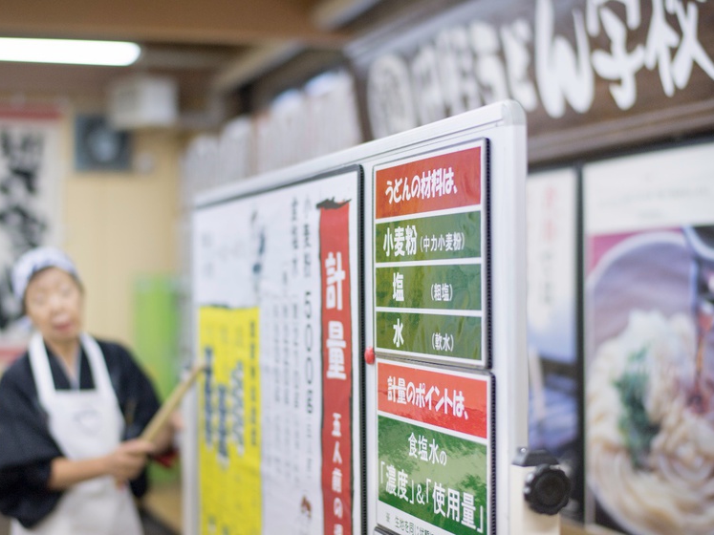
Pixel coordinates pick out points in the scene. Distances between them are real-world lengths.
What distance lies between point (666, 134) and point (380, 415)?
145 cm

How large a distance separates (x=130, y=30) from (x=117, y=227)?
130 inches

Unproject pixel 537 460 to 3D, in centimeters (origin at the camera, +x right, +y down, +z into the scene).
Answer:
(32, 34, 155)

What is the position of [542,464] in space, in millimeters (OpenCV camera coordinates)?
(327, 348, 1547)

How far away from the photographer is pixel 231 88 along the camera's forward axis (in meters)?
7.22

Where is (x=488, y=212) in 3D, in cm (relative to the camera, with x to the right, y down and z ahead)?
(24, -10, 161)

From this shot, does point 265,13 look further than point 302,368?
Yes

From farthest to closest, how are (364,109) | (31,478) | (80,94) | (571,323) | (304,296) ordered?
(80,94), (364,109), (571,323), (31,478), (304,296)

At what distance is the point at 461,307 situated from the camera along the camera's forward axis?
66.4 inches

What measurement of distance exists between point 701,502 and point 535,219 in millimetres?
1281

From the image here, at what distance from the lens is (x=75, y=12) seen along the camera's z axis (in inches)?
176

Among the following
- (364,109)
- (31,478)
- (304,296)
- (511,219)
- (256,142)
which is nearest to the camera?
(511,219)

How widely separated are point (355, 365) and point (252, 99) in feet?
17.9

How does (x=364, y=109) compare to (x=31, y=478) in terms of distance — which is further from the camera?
(x=364, y=109)

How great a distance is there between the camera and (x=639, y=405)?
305 cm

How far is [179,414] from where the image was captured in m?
3.17

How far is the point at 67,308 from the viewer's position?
2.94 meters

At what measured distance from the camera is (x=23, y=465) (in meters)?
2.68

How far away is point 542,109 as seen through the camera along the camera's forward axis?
10.5 feet

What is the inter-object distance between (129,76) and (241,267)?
502 centimetres

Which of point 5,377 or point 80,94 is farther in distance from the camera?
point 80,94

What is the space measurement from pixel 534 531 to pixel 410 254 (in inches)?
23.9

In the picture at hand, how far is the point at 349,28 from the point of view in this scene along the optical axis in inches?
195
